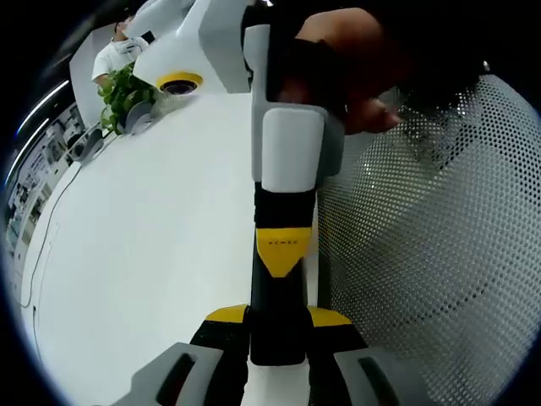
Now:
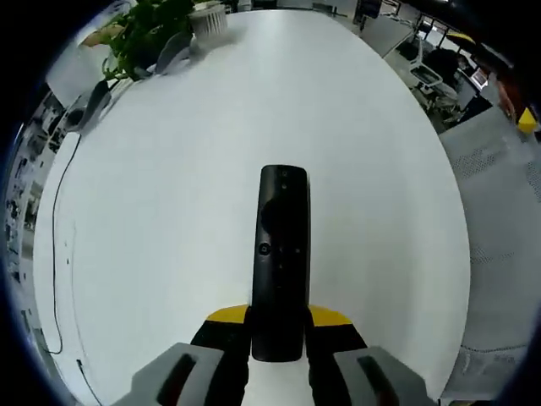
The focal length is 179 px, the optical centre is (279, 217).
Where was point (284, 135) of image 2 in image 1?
[139, 182]
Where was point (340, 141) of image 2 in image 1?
[163, 181]
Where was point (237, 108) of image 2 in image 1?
[134, 165]
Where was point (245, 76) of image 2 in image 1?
[156, 140]
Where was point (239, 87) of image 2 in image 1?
[146, 149]
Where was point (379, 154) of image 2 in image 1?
[186, 186]
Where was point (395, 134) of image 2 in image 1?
[223, 164]
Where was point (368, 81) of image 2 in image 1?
[246, 123]
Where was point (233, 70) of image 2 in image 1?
[155, 135]
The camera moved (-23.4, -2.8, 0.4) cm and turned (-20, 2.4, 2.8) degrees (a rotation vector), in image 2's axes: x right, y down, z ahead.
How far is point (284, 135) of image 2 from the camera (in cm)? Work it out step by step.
In image 1: (139, 182)
Lens distortion: too large to triangulate
Estimated depth ≈ 16.6 cm
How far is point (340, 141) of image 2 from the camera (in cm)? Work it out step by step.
In image 1: (163, 181)
Lens distortion: too large to triangulate
Estimated depth ≈ 16.6 cm
